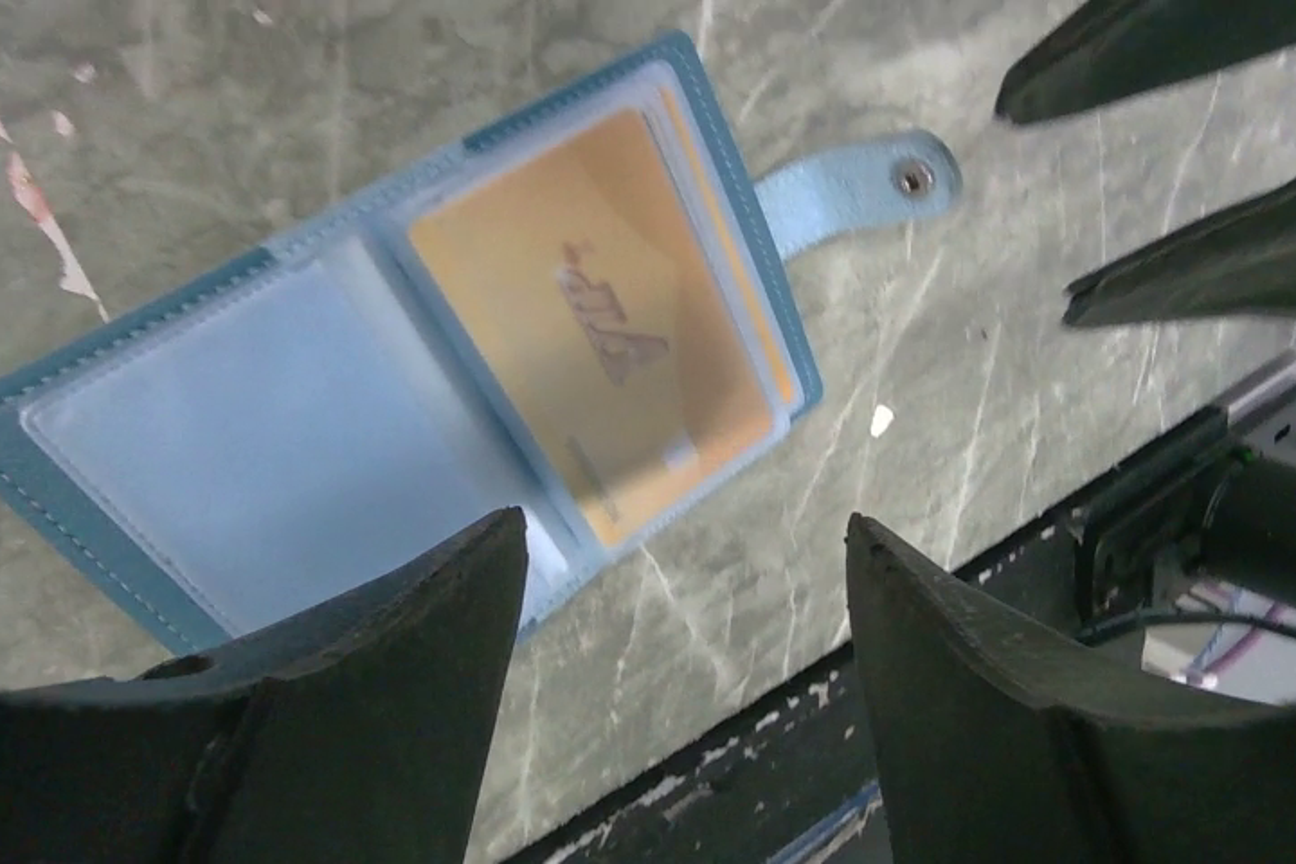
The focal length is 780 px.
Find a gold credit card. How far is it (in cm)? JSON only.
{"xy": [562, 251], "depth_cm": 16.2}
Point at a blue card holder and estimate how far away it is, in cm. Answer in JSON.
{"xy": [265, 436], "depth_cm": 14.3}
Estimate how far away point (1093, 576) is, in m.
0.324
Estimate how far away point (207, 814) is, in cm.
5.7
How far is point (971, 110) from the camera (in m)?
0.231
